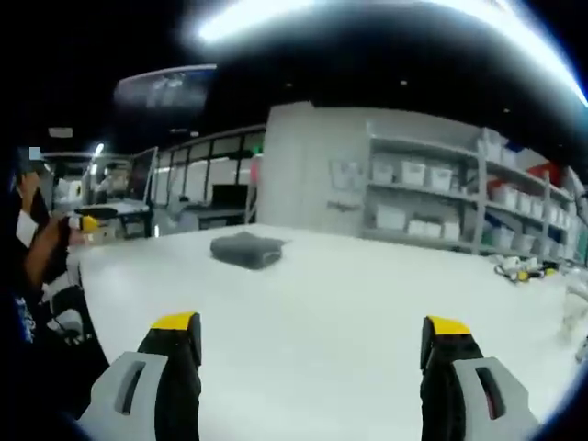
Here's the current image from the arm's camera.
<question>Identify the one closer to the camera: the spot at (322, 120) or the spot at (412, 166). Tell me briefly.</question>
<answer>Should be the spot at (412, 166).</answer>
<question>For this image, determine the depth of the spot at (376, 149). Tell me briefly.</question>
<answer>The spot at (376, 149) sits about 8.0 feet away.</answer>
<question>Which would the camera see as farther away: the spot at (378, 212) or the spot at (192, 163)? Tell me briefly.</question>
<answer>The spot at (192, 163) is farther.</answer>
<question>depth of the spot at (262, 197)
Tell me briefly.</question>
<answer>The spot at (262, 197) sits about 9.9 feet away.</answer>
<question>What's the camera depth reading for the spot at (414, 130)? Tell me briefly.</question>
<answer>It's about 7.7 feet away.</answer>
